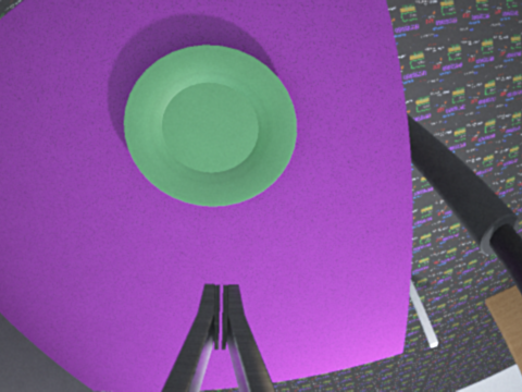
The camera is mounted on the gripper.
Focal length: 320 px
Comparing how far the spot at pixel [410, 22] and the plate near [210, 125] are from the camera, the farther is the spot at pixel [410, 22].
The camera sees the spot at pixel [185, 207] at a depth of 41.3 cm.
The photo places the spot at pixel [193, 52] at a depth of 29.5 cm.
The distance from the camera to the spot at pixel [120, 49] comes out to 29.8 cm.
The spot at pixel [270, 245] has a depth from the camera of 45.4 cm.
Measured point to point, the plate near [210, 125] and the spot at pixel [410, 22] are 112.1 cm apart.
